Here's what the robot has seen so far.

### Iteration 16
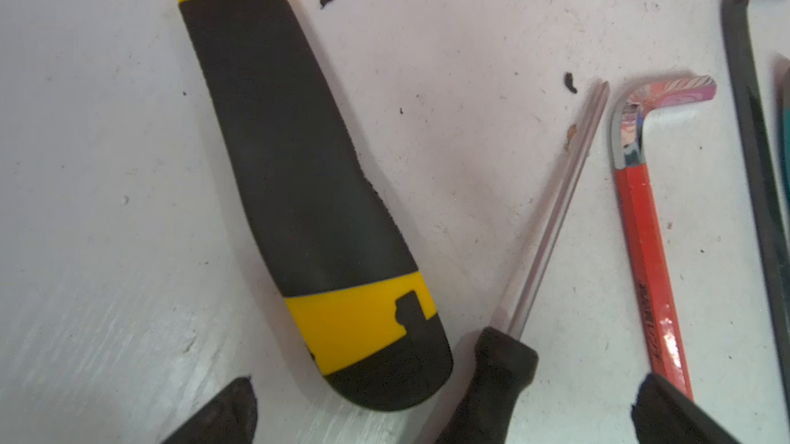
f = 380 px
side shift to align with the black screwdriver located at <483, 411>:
Right by 14 millimeters.

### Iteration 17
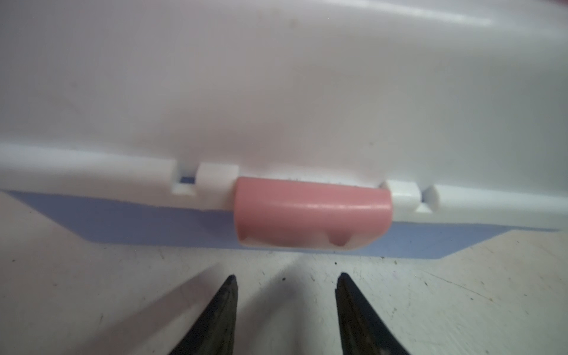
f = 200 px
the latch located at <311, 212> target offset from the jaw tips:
Right by 8 millimeters, up by 52 millimeters, back by 14 millimeters.
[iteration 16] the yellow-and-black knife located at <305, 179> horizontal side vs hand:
Left.
